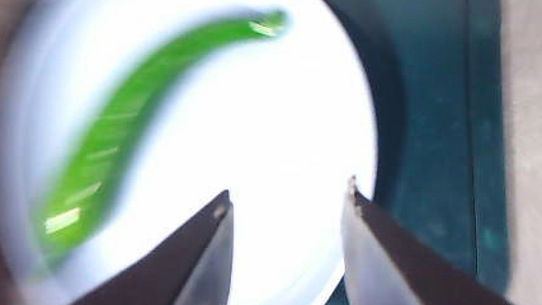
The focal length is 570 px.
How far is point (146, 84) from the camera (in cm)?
27.2
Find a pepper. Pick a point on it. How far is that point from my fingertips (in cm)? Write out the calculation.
Where the fingertips would meet: at (293, 231), depth ≈ 12.3 cm
Pepper: at (140, 108), depth ≈ 27.6 cm
Forward = object depth - fingertip depth = 27.6 - 12.3 = 15.3 cm
Right of the fingertips ≈ -7.3 cm
Down from the fingertips ≈ -2.2 cm
Distance = √(forward² + right² + down²) = √(15.3² + (-7.3)² + (-2.2)²) = 17.1 cm
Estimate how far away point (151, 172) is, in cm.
29.0
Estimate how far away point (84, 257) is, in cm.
29.4
